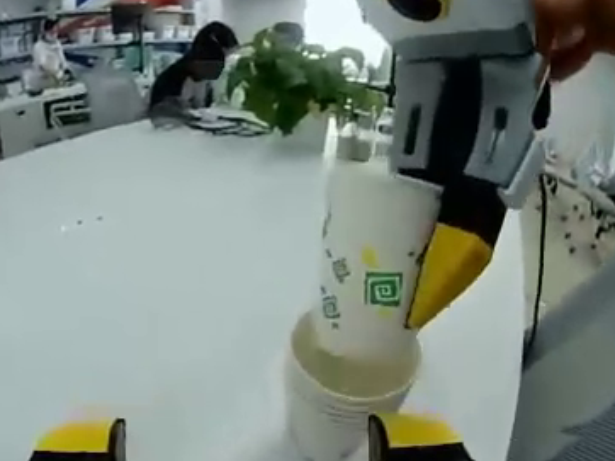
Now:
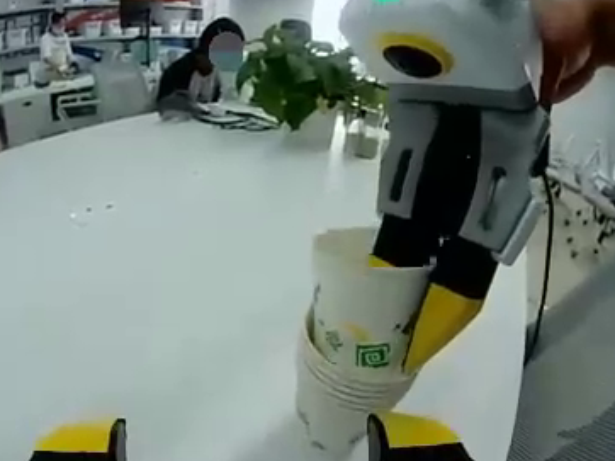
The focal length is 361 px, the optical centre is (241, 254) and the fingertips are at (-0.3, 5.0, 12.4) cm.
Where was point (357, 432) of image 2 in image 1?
[349, 447]
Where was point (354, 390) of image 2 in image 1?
[345, 404]
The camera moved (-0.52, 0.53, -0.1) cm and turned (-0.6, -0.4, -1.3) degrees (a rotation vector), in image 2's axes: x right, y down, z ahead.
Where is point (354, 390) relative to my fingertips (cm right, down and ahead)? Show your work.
Same point in image 1: (345, 404)
Lens distortion: large, but it mostly cancels out here
With the camera's turn undone = (345, 404) rotated by (0.6, 0.4, 1.3) degrees = (344, 402)
Shift in y = 402 - 390 = 12 px
Pixels from centre = 402 - 254 = 148 px
Depth = (focal length · move down - pixels from centre · move ahead) / shift = (361 · 0.53 - 148 · (-0.1)) / 12 = (191.33 - (-14.8)) / 12 = 206.13 / 12 = 17.2 cm
Right of the camera ≈ 5.9 cm
Down from the camera ≈ 7.1 cm
From the fingertips = (right, down, depth) - fingertips = (5.9, 7.1, 17.2) - (-0.3, 5.0, 12.4) = (6.2, 2.1, 4.8) cm
Would closing now pinch that exact spot? no
